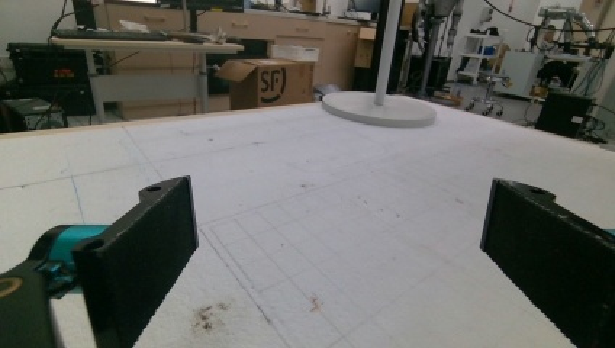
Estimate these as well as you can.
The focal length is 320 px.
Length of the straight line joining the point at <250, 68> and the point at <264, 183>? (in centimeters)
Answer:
162.3
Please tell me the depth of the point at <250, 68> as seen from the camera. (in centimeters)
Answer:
177.8
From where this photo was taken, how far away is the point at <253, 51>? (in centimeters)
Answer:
254.9
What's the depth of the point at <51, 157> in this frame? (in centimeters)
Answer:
31.3
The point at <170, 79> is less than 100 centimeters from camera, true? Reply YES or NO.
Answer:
NO
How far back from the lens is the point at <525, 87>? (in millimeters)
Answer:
3712
